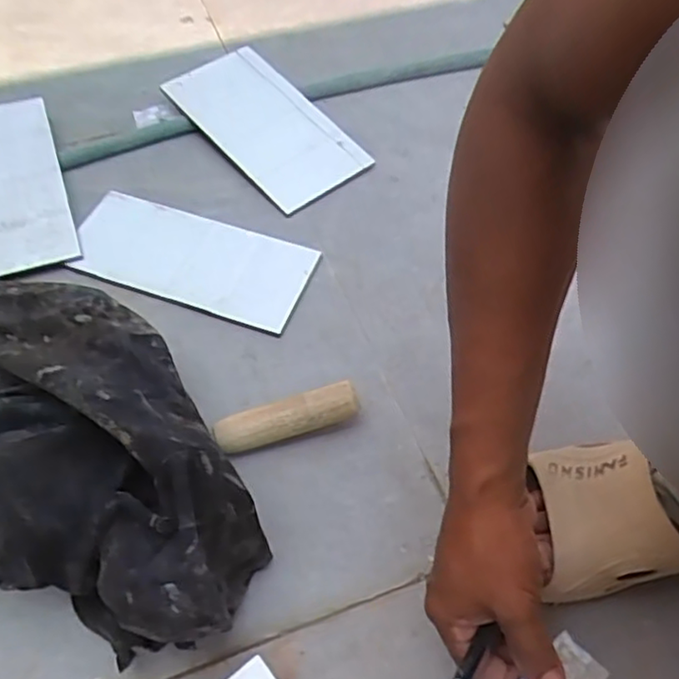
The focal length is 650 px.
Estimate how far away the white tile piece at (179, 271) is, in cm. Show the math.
Edges: (80, 226), (302, 293)
Actual size ~ 24.0 cm
Apparent size = sqrt((302 - 80)**2 + (293 - 226)**2) = 232 px
Distance = focal length * actual size / apparent size = 650 * 24.0 / 232 = 67.2 cm
